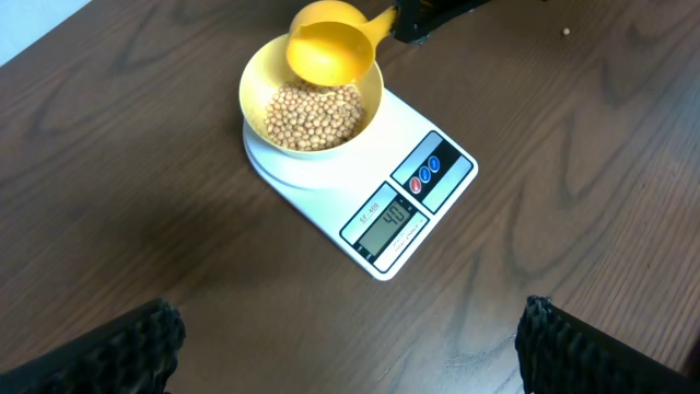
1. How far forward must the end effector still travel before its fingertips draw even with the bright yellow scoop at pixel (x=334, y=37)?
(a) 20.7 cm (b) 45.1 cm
(a) 20.7 cm
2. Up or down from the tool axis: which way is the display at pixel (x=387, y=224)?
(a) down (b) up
(a) down
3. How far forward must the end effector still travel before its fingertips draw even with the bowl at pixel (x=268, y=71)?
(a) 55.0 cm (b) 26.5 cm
(b) 26.5 cm
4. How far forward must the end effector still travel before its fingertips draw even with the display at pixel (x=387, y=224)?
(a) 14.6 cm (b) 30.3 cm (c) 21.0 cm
(c) 21.0 cm
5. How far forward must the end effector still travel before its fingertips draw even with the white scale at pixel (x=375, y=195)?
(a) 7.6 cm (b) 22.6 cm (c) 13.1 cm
(b) 22.6 cm
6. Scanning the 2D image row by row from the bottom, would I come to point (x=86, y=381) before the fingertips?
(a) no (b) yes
(b) yes
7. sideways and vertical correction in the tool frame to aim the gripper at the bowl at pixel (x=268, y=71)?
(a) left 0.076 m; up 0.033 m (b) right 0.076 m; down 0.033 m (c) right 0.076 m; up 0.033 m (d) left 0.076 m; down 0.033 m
(a) left 0.076 m; up 0.033 m
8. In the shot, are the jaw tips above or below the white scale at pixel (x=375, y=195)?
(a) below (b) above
(a) below
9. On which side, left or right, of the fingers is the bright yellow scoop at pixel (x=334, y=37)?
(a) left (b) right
(a) left
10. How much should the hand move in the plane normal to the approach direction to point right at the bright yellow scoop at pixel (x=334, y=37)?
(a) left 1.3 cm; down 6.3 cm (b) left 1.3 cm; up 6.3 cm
(b) left 1.3 cm; up 6.3 cm
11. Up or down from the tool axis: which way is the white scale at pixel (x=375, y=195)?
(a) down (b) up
(a) down
